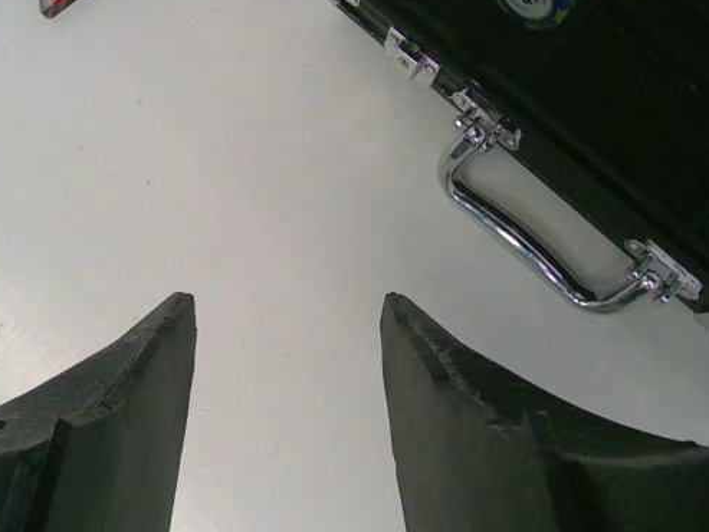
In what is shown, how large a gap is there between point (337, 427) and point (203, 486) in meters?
0.065

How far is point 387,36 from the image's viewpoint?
27.1cm

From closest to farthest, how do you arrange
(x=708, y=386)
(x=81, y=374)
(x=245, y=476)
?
1. (x=81, y=374)
2. (x=245, y=476)
3. (x=708, y=386)

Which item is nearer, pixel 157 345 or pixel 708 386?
pixel 157 345

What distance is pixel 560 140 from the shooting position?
0.871ft

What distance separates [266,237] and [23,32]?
160 mm

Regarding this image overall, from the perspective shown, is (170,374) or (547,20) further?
(547,20)

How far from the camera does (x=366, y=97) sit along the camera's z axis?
0.982ft

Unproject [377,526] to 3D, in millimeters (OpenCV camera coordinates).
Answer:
(9, 115, 281)

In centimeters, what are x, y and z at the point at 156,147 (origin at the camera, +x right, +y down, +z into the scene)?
(-9.6, -5.7, 28.8)

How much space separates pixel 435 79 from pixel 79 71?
171 mm

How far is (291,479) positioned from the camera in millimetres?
280

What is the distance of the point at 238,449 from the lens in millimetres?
279

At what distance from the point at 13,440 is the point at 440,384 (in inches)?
2.24

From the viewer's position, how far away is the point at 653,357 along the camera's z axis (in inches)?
11.78

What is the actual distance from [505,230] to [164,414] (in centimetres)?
21.4

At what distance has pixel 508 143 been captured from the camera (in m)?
0.271

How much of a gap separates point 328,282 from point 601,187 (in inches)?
4.84

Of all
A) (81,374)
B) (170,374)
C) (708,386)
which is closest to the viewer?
(81,374)

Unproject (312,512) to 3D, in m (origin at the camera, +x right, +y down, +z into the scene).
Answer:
(-0.019, 0.109, 0.279)

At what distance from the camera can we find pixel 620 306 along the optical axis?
280 millimetres

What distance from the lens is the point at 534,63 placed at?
0.925 ft
